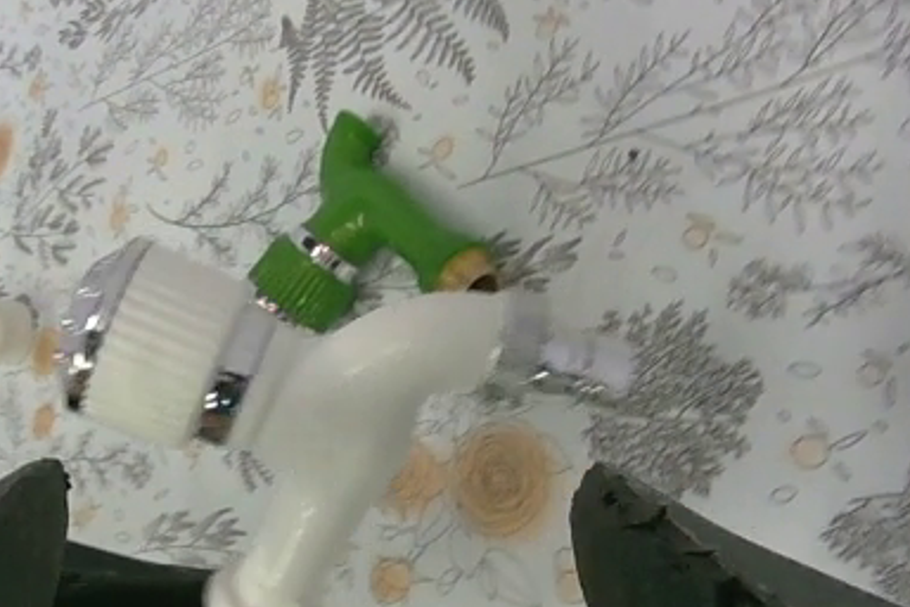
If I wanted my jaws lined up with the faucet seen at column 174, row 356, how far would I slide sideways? Left 2.6 cm.
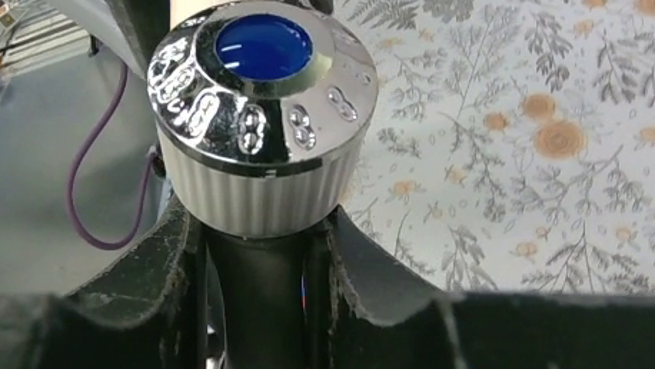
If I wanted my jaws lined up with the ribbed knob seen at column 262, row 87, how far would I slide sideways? Right 0.1 cm.
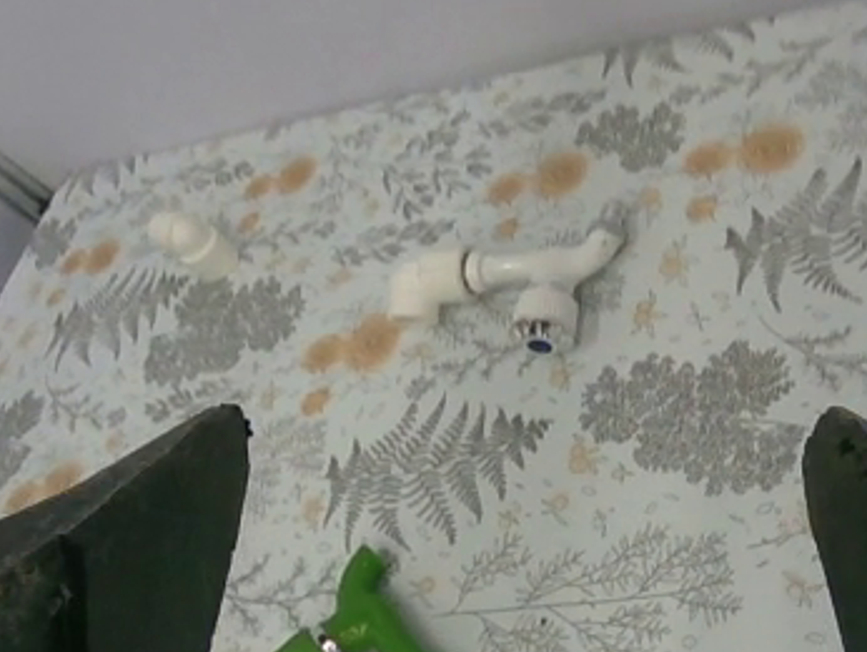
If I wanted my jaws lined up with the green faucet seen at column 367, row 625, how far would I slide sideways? Left 8.6 cm.
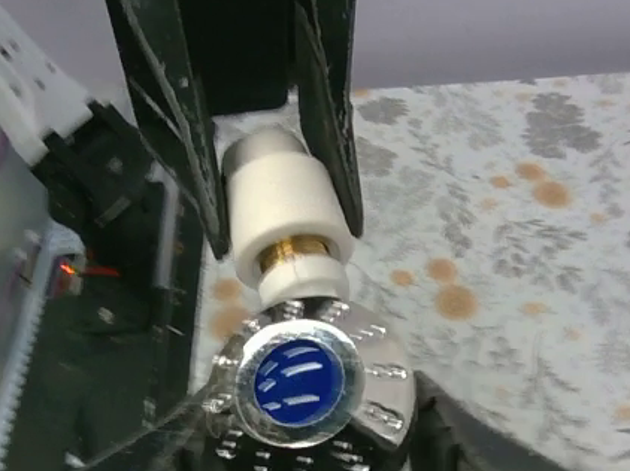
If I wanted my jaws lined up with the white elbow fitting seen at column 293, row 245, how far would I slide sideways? Left 0.8 cm.
